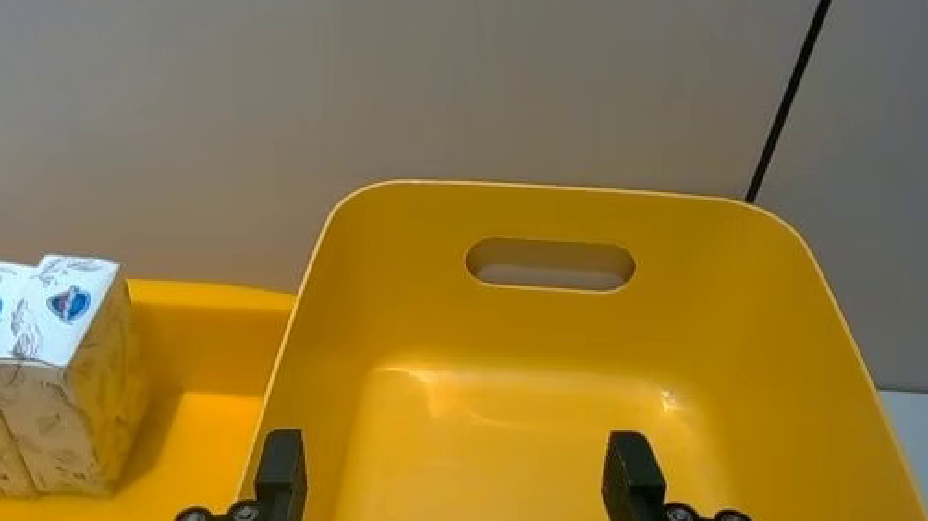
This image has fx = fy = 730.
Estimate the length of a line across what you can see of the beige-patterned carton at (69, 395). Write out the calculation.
Actual size ≈ 10.7 cm
Edge pixels: (40, 265), (91, 492)
Apparent size = √((91 - 40)² + (492 - 265)²) = 233 px
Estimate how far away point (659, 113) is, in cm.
29.5
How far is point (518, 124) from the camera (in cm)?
30.6
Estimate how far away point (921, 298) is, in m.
0.348
